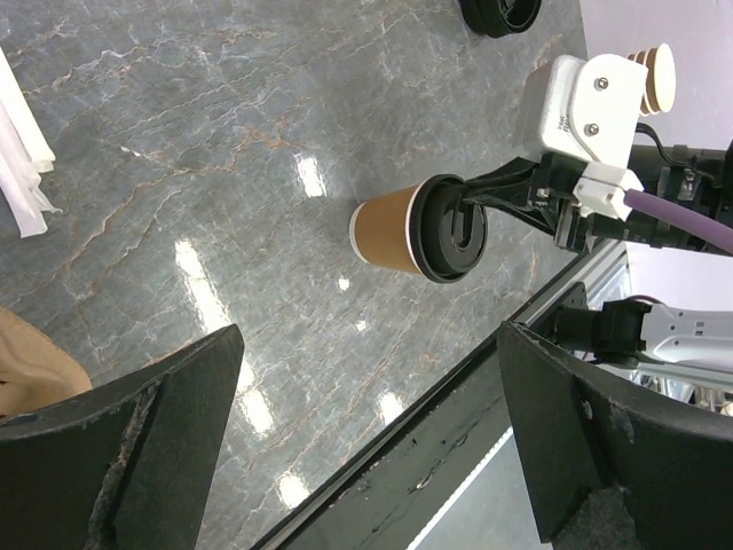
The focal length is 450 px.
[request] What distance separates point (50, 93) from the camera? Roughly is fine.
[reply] Maybe 27 cm.
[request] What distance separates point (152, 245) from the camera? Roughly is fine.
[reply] Maybe 31 cm.
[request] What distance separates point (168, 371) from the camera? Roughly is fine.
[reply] Maybe 10 cm.
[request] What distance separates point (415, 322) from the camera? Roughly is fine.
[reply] Maybe 49 cm.
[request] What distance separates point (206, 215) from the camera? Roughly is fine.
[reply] Maybe 33 cm.
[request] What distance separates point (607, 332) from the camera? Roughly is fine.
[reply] Maybe 59 cm.
